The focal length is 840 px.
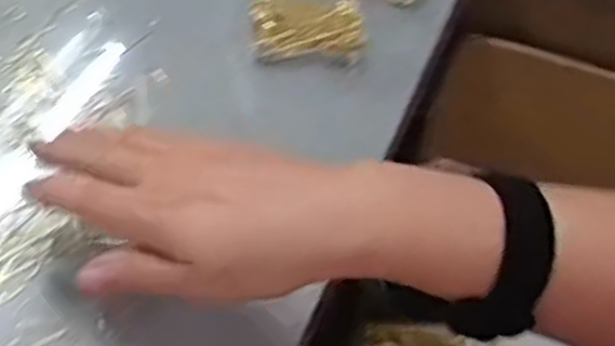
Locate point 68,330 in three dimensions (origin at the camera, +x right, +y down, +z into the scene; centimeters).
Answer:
(-12.4, 8.3, 42.8)

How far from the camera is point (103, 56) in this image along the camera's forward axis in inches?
21.08

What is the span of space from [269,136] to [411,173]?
0.172 metres

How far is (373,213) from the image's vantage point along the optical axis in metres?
0.374

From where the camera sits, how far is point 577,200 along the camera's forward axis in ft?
1.287

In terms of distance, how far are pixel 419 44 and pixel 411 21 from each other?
0.81 inches

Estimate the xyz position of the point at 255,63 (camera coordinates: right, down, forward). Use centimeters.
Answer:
(-3.5, -7.3, 56.2)

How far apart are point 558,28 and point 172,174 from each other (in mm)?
533

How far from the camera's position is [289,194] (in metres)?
0.376

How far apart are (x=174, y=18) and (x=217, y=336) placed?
230 millimetres

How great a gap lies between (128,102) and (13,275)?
138mm

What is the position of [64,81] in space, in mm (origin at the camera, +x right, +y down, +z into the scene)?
(-155, -58, 519)

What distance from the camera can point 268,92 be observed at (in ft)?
1.802

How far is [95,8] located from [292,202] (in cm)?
27.0

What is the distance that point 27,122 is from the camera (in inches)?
19.45

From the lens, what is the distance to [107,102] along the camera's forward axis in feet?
1.678

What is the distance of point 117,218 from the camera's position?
38.2cm

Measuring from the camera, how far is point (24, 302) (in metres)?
0.429
